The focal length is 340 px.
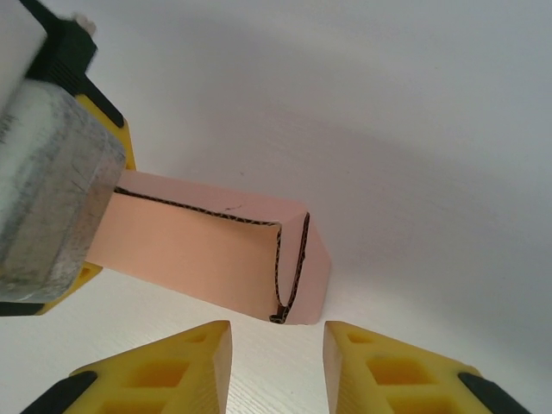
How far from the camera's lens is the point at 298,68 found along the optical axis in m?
0.25

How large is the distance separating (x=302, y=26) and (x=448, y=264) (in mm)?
200

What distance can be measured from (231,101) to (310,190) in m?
0.10

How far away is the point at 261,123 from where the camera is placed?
245 mm

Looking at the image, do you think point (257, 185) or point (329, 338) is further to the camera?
point (257, 185)

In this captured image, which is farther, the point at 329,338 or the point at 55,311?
the point at 55,311

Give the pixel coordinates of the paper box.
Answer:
[216, 250]

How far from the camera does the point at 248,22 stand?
0.27m

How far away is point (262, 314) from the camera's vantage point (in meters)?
0.11

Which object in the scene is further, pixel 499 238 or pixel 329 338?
pixel 499 238

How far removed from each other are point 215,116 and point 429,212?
0.17 meters

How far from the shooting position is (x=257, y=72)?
257 millimetres

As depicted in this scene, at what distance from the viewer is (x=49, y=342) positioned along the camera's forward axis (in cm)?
24.4

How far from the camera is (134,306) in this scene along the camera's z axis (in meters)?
0.23

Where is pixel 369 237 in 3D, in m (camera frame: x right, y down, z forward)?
(0.056, 0.019, 0.207)

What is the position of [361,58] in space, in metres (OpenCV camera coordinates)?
(0.060, -0.105, 0.238)

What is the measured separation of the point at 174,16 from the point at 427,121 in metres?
0.23

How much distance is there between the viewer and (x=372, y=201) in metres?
0.21
